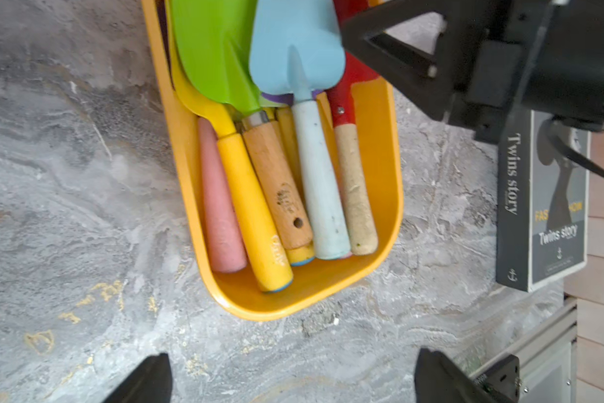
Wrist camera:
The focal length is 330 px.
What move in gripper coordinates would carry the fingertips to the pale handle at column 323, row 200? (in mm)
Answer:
20 millimeters right, then 26 millimeters down, then 130 millimeters forward
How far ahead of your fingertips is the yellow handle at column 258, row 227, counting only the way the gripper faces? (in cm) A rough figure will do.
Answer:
12 centimeters
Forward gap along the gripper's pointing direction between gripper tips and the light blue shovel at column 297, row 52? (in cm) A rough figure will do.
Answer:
17 centimeters
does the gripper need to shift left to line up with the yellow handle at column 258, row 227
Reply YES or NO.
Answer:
YES
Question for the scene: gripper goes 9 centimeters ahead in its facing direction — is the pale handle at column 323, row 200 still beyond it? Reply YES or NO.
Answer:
YES
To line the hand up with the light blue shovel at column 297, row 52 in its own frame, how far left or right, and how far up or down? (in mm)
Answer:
3 millimeters right, then 58 millimeters up
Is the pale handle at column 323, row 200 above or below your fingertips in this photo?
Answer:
above
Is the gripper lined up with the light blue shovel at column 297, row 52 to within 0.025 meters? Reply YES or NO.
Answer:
NO
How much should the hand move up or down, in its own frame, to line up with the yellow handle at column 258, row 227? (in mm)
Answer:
35 millimeters down
